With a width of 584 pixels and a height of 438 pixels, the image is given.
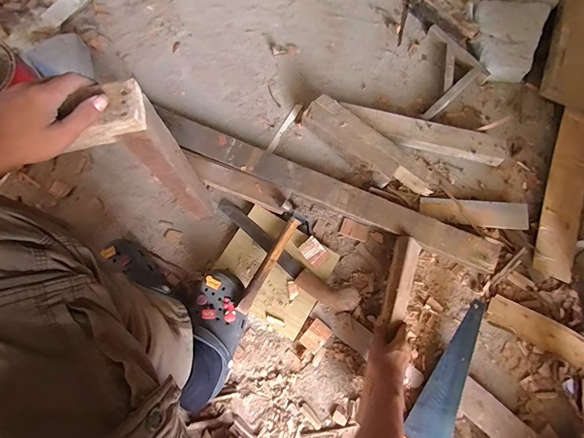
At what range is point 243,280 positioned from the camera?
2.354 ft

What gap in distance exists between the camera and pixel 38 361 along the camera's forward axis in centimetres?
26.1

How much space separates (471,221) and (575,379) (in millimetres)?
382

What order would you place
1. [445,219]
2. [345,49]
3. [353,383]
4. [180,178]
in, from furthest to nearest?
[345,49] → [445,219] → [353,383] → [180,178]

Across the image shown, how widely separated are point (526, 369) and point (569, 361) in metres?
0.09

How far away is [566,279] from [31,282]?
94.5 centimetres

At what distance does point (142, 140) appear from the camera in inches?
16.94

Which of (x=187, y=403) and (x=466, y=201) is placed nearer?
(x=187, y=403)

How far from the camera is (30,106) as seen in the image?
34.5 centimetres

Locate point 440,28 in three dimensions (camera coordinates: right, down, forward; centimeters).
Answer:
(38.4, -49.1, 86.4)

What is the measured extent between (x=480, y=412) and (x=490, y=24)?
901mm

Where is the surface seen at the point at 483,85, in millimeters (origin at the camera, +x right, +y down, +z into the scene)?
(498, -345, 869)

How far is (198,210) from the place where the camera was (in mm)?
686

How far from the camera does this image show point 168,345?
0.46 m

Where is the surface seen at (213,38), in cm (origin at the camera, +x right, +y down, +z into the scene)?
(-20.9, -47.8, 88.6)

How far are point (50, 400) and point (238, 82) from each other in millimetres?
766

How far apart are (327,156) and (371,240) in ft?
0.74

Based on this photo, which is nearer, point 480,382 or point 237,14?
point 480,382

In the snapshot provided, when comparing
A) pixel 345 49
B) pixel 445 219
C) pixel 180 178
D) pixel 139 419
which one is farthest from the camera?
pixel 345 49

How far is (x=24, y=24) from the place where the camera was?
0.86 metres

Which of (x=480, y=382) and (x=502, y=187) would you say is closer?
(x=480, y=382)

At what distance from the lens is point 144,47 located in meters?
0.86

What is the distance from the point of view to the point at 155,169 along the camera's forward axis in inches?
19.78
